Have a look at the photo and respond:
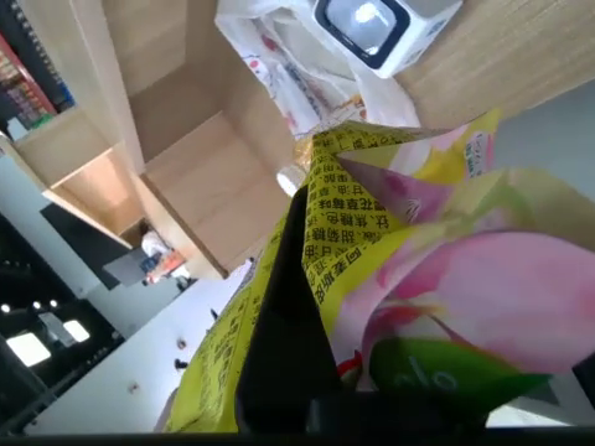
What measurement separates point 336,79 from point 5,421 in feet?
17.828

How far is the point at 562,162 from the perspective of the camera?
120.4 centimetres

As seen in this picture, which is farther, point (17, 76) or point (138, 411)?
point (138, 411)

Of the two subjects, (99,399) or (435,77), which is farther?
(99,399)

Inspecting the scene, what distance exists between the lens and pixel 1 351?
15.665ft

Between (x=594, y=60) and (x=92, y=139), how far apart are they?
0.912 metres

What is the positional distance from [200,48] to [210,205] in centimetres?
35.2

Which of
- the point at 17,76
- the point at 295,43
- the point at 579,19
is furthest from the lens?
the point at 17,76

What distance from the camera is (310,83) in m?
0.626

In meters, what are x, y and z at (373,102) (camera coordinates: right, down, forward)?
(0.087, -0.139, 0.460)

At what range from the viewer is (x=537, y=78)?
0.371m

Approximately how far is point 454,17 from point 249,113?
21.98 inches

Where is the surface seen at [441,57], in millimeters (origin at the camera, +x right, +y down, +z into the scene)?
(157, -180, 435)

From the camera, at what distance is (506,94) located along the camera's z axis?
1.327 ft

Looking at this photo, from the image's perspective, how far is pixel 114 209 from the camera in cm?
181.9

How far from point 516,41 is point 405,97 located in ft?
0.459

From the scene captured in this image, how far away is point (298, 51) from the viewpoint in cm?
59.7

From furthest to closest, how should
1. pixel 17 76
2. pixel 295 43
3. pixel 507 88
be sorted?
pixel 17 76
pixel 295 43
pixel 507 88

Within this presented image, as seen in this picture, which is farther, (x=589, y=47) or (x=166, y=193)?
(x=166, y=193)

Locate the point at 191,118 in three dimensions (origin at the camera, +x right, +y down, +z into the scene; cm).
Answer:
(-25.1, -24.9, 95.4)

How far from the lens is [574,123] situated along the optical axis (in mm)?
1096

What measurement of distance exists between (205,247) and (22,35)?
2578 mm

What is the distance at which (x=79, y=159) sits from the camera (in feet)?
2.911
